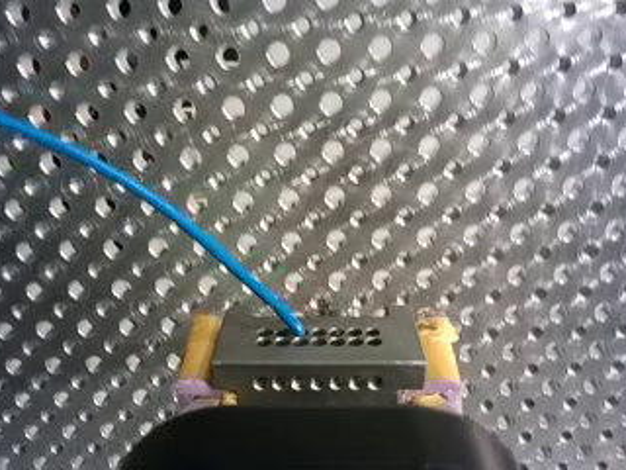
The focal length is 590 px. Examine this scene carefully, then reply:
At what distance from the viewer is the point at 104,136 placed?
0.247 m

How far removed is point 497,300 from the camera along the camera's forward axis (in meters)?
0.267

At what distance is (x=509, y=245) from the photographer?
0.258 m

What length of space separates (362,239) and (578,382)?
126 mm

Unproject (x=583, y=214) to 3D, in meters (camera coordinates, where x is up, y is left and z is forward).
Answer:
(0.009, -0.115, 0.252)

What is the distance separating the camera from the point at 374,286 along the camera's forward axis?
0.266 metres

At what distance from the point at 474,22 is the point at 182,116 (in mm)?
121

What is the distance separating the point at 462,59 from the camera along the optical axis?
23.2cm

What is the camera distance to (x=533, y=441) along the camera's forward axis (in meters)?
0.292

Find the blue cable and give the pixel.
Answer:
(124, 175)

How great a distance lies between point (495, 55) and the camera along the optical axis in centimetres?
23.1

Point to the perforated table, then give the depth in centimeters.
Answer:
[531, 147], 24.3 centimeters

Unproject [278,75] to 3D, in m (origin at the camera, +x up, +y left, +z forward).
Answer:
(0.063, 0.014, 0.236)

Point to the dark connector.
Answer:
(317, 365)

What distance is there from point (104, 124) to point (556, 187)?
7.47 inches

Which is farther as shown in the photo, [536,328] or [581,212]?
[536,328]

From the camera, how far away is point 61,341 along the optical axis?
0.281 meters

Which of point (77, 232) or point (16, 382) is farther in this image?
point (16, 382)

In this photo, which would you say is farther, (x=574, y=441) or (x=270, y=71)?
(x=574, y=441)

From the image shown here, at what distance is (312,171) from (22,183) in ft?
0.409
